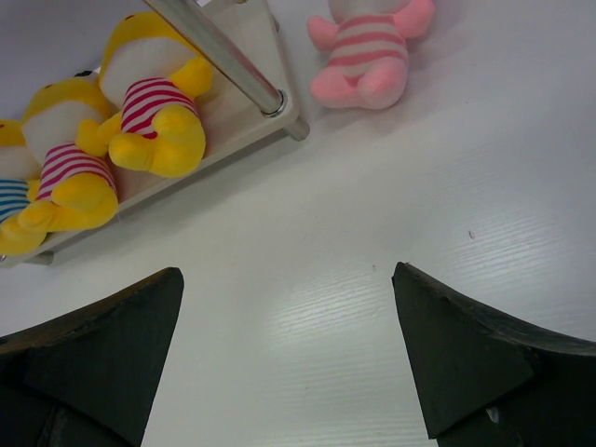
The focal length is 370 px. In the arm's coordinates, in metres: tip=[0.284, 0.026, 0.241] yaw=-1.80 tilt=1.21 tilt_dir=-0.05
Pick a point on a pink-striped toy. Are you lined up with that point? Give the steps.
Pink-striped toy: at (365, 74)
Where the gripper would land if lowered vertically: (399, 308)
Offset right in the image ≈ 0.005 m (measured in the arm's xy plane; from this camera angle, the point appears left of the landing spot)
Offset up in the image ≈ 0.200 m
Image right, in the arm's axes = (cos(yaw), sin(yaw)) = (cos(-1.80), sin(-1.80)) = (-0.227, -0.974)
Image up, in the arm's axes = (-sin(yaw), cos(yaw)) = (0.974, -0.227)
Move = offset right × image right + offset up × image up = 0.005 × (-0.227, -0.974) + 0.200 × (0.974, -0.227) = (0.194, -0.050) m
Goal = tip + move = (0.284, 0.026) + (0.194, -0.050) = (0.478, -0.024) m
Distance to move = √(0.194² + (-0.050)²) = 0.200 m
Lined up (within 0.02 m)? 0.200 ≥ 0.02, so no
